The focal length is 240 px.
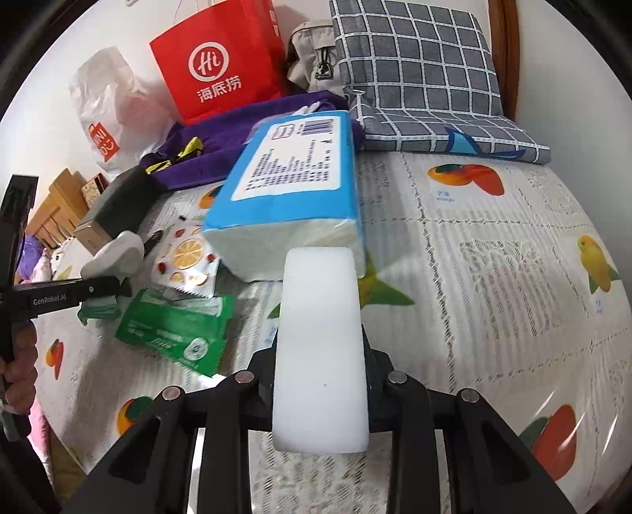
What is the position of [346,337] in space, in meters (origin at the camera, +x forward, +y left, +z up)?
(0.083, -0.009, -0.024)

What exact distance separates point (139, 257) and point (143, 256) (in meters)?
0.027

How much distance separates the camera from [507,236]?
0.494 feet

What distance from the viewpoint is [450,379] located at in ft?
0.347

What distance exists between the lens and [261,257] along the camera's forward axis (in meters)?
0.142

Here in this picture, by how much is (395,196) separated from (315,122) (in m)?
0.094

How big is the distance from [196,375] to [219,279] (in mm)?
74

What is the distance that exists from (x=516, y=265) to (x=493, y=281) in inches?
1.17

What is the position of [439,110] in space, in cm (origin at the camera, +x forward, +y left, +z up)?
(28.3, -18.1, 24.3)

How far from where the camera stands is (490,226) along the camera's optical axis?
160 millimetres

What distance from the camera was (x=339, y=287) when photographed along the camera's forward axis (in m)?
0.099

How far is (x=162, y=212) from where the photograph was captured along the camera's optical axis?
0.263 meters

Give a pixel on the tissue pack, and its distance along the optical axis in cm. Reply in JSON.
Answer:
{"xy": [292, 178], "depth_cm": 13.3}

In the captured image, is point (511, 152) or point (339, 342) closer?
point (339, 342)

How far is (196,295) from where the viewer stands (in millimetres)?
150

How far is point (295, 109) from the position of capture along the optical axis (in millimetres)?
349

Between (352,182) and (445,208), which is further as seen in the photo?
(445,208)

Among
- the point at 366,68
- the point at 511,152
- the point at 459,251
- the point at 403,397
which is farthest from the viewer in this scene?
the point at 366,68
